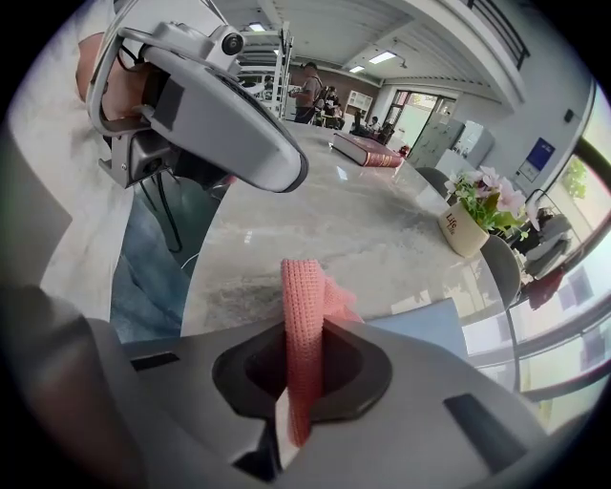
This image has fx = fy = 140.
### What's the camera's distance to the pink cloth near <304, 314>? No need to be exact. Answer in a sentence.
In camera coordinates, the pink cloth near <304, 314> has a depth of 0.07 m.

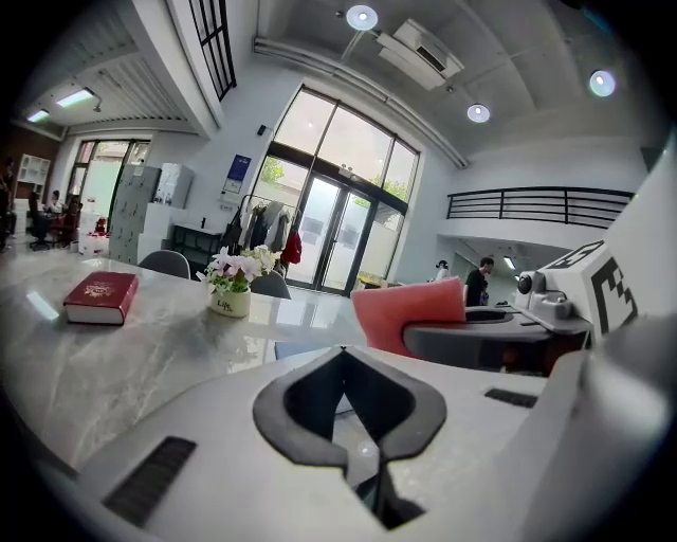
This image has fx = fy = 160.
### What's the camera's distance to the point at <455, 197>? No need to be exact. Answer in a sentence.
In camera coordinates, the point at <455, 197> has a depth of 3.87 m.

